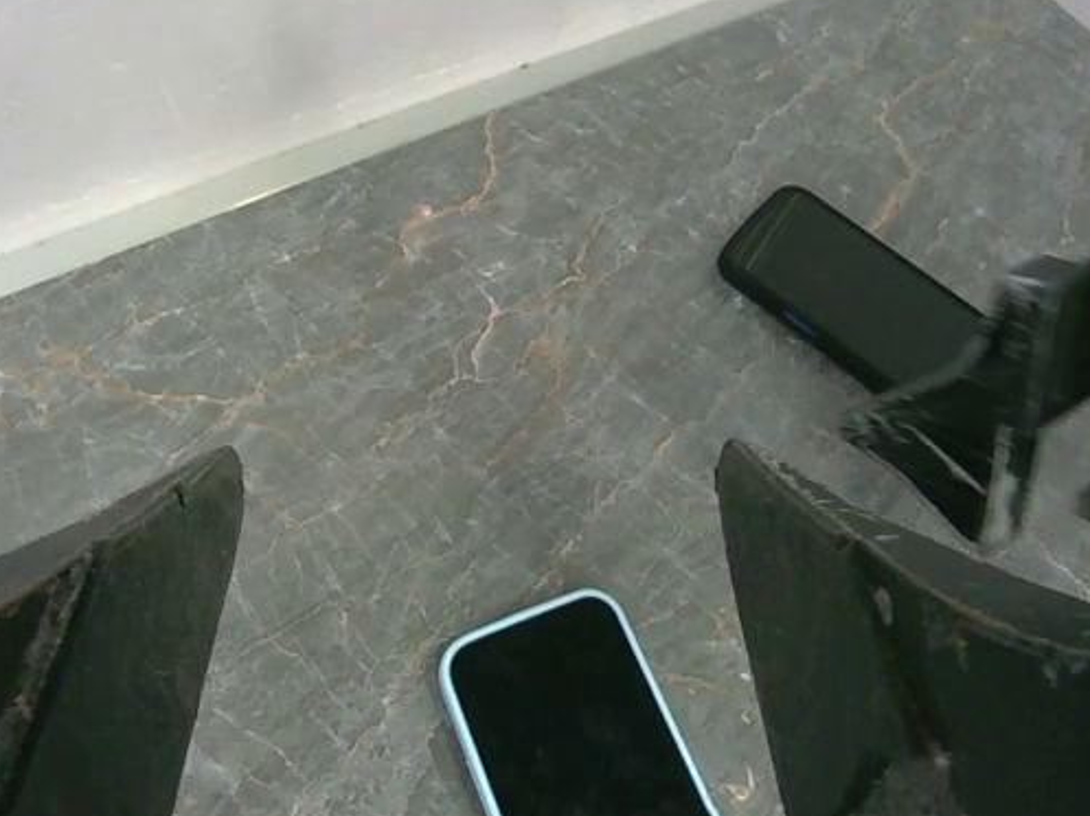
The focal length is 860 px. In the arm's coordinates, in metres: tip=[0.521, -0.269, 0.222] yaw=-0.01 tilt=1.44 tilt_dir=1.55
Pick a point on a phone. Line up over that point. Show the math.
Phone: at (593, 795)
Where the gripper would land: (434, 696)
Gap right in the picture: about 0.056 m
Gap up in the picture: about -0.033 m
Picture right, in the arm's axes = (cos(yaw), sin(yaw)) = (cos(-0.01), sin(-0.01)) = (1.000, -0.010)
Picture up, in the arm's axes = (-sin(yaw), cos(yaw)) = (0.010, 1.000)
Move = gap right * picture right + gap up * picture up = 0.056 * (1.000, -0.010) + (-0.033) * (0.010, 1.000) = (0.056, -0.034) m
Target = tip + move = (0.521, -0.269) + (0.056, -0.034) = (0.577, -0.303) m
Distance to move = sqrt(0.056^2 + (-0.034)^2) = 0.066 m
Lined up to begin with (within 0.02 m)? 0.066 >= 0.02, so no
